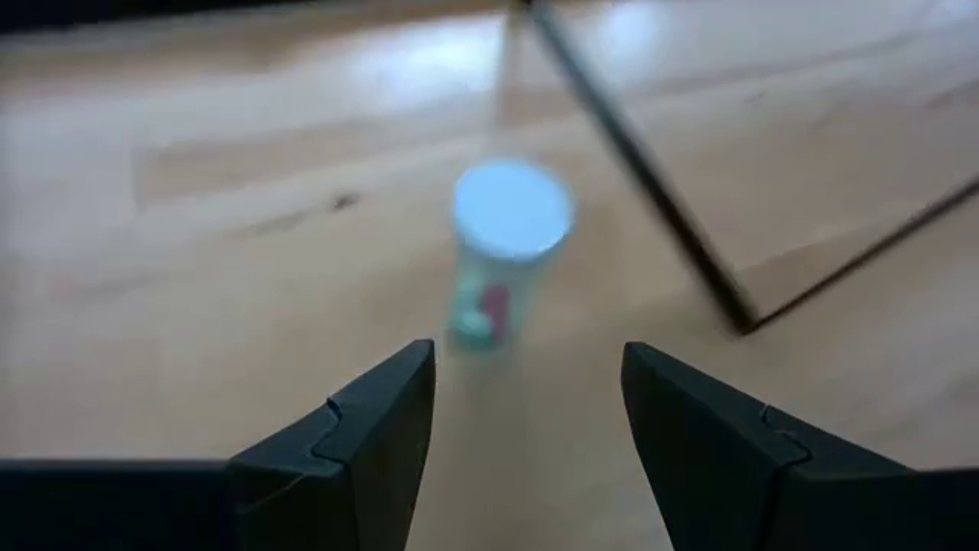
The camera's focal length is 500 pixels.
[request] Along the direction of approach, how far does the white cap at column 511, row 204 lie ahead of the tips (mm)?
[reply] 14 millimetres.
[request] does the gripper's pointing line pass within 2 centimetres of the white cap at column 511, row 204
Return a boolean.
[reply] False
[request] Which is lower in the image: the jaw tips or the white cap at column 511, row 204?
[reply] The jaw tips.
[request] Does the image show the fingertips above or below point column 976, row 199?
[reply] Below.
